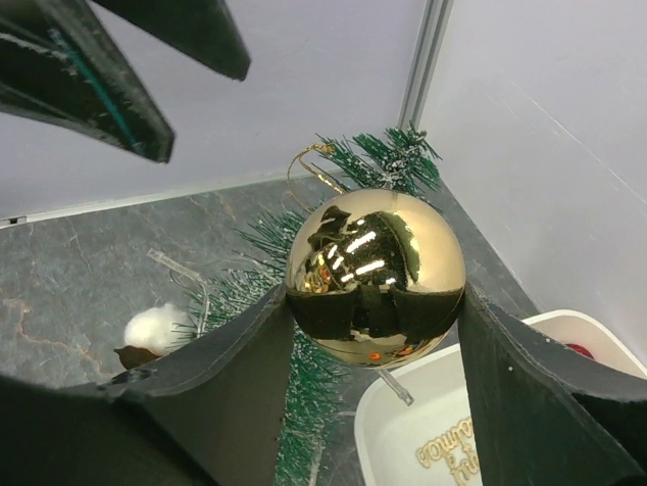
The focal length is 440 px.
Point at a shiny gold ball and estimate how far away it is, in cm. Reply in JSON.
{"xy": [376, 263], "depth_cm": 12.5}
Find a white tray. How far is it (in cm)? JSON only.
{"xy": [397, 429], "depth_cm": 50.3}
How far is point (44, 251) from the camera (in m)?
0.576
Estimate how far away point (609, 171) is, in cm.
51.0
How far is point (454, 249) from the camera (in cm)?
13.4
